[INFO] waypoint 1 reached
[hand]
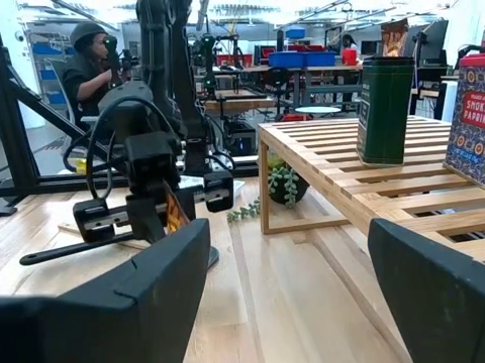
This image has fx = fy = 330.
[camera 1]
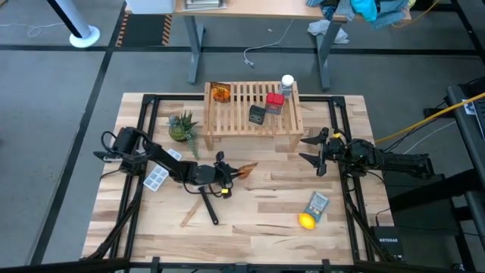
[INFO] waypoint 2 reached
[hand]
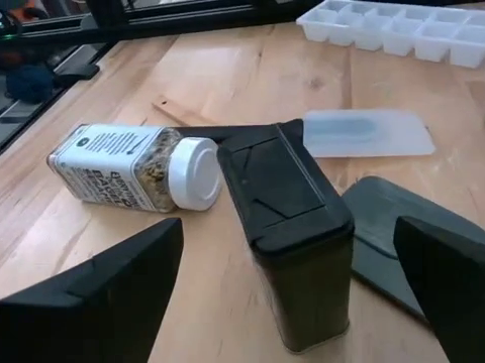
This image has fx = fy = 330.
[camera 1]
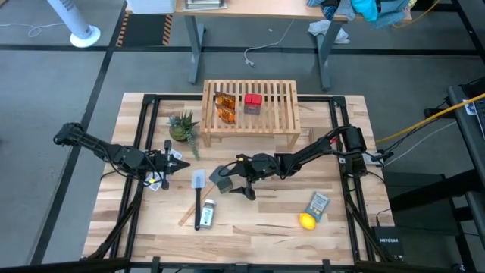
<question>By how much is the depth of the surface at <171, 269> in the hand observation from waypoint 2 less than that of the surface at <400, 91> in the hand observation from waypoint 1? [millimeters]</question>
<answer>134 millimetres</answer>
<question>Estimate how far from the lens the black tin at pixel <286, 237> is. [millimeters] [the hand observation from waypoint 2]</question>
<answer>about 94 millimetres</answer>
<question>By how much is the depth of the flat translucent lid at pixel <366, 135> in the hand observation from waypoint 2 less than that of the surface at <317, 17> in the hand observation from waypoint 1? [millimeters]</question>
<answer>3893 millimetres</answer>
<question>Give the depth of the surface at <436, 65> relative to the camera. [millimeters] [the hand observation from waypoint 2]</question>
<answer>about 277 millimetres</answer>
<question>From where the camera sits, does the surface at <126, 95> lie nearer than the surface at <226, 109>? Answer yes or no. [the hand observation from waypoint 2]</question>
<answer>no</answer>
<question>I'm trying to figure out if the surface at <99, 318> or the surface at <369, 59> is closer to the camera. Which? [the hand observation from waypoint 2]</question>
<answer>the surface at <99, 318></answer>
